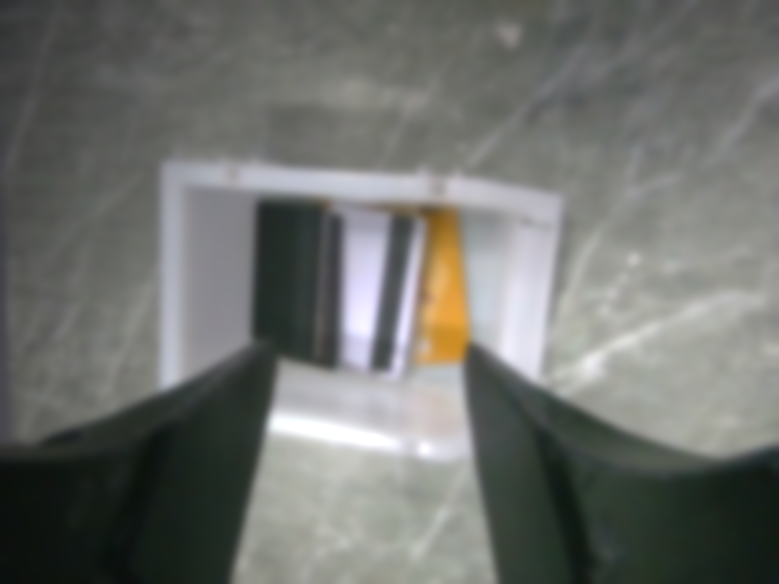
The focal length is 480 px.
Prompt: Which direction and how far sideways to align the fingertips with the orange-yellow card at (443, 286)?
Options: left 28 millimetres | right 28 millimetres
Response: right 28 millimetres

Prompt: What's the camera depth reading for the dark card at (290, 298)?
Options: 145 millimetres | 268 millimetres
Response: 268 millimetres

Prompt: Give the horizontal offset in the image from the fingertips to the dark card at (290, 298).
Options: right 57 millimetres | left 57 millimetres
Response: left 57 millimetres

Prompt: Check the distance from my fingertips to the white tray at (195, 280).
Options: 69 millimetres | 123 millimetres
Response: 123 millimetres

